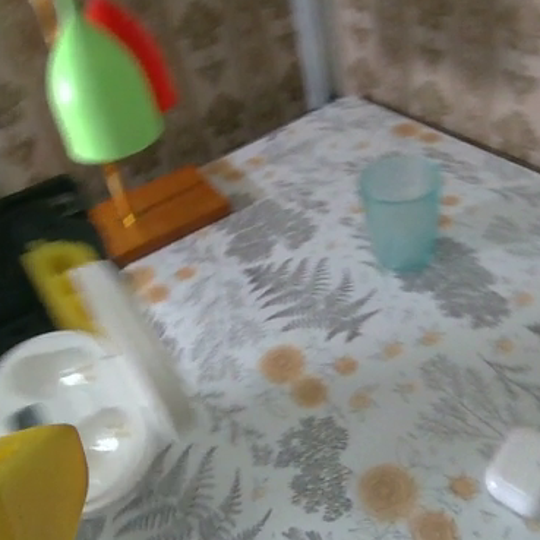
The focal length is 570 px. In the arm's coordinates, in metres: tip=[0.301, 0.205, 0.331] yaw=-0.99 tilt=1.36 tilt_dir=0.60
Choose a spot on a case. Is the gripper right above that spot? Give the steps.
Case: at (78, 409)
Spot straight below the gripper: below the image
Offset right in the image ≈ -0.079 m
Offset up in the image ≈ 0.051 m
Image right, in the arm's axes = (cos(yaw), sin(yaw)) = (cos(-0.99), sin(-0.99)) = (0.549, -0.836)
Image up, in the arm's axes = (-sin(yaw), cos(yaw)) = (0.836, 0.549)
Move = offset right × image right + offset up × image up = -0.079 × (0.549, -0.836) + 0.051 × (0.836, 0.549) = (-0.001, 0.094) m
New position = tip + move = (0.301, 0.205) + (-0.001, 0.094) = (0.300, 0.299) m
Distance to move = √((-0.001)² + 0.094²) = 0.094 m
Lined up (within 0.02 m)? 0.094 ≥ 0.02, so no
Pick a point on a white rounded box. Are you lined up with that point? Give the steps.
White rounded box: at (524, 473)
Spot straight below the gripper: below the image
Offset right in the image ≈ 0.102 m
Offset up in the image ≈ 0.151 m
Image right, in the arm's axes = (cos(yaw), sin(yaw)) = (cos(-0.99), sin(-0.99)) = (0.549, -0.836)
Image up, in the arm's axes = (-sin(yaw), cos(yaw)) = (0.836, 0.549)
Move = offset right × image right + offset up × image up = 0.102 × (0.549, -0.836) + 0.151 × (0.836, 0.549) = (0.182, -0.002) m
New position = tip + move = (0.301, 0.205) + (0.182, -0.002) = (0.483, 0.203) m
Distance to move = √(0.182² + (-0.002)²) = 0.182 m
Lined up (within 0.02 m)? 0.182 ≥ 0.02, so no
